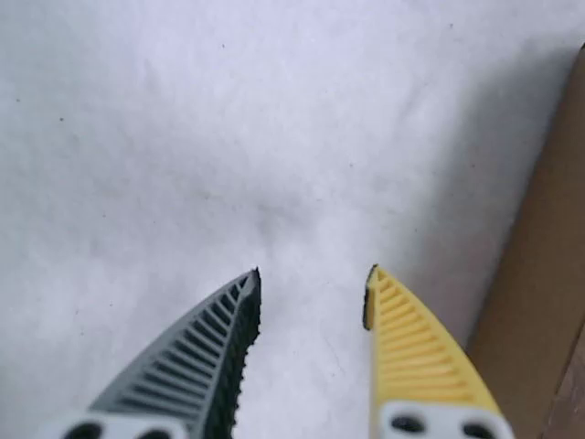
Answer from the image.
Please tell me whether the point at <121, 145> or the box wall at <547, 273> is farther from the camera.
point at <121, 145>
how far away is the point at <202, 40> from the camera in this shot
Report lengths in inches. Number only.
5.8
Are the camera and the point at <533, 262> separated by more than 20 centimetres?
no
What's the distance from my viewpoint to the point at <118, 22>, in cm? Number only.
14.6
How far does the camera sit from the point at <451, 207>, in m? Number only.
0.151
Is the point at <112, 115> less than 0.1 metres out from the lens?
no
